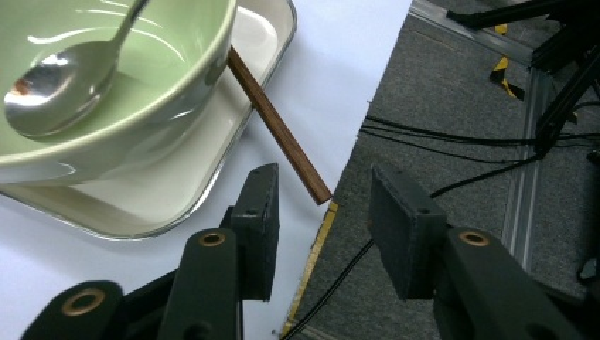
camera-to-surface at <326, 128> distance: 161 millimetres
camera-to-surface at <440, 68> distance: 1027 millimetres
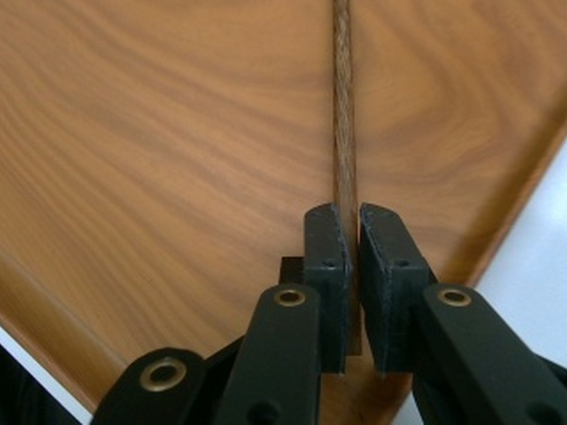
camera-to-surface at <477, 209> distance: 120 millimetres
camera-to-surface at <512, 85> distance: 134 millimetres
